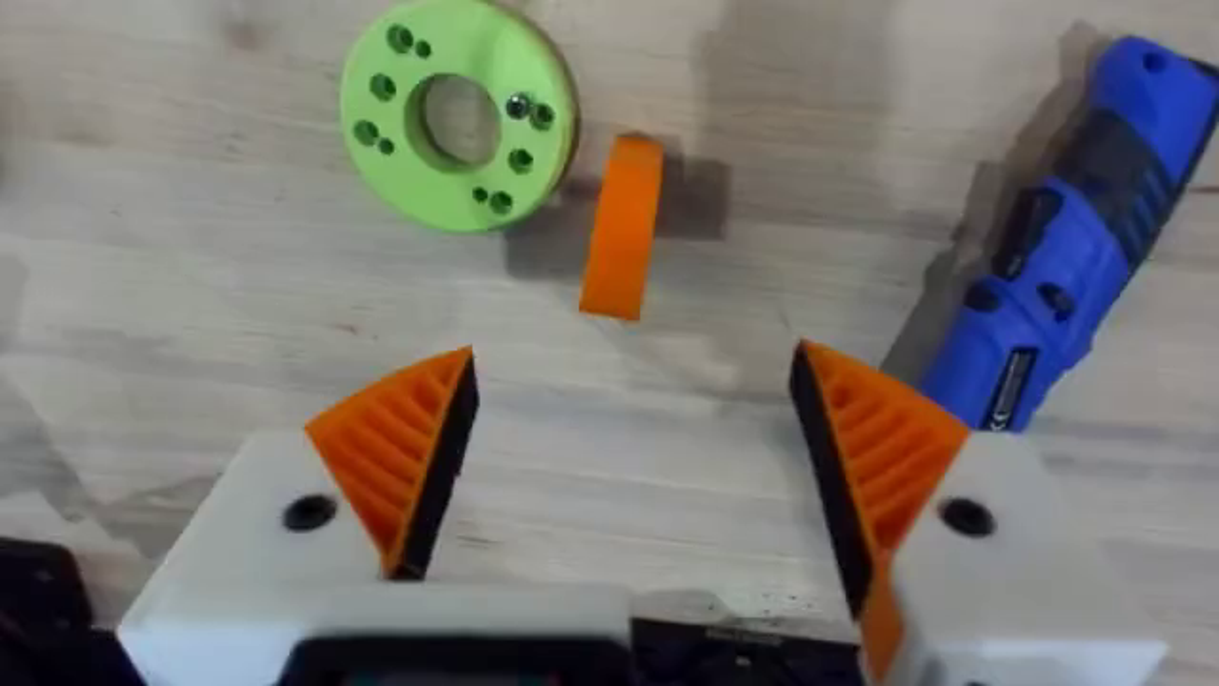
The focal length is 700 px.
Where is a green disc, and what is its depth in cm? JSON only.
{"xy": [433, 39], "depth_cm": 25.1}
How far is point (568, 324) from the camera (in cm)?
32.2
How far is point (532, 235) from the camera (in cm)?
30.3
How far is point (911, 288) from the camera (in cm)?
30.4
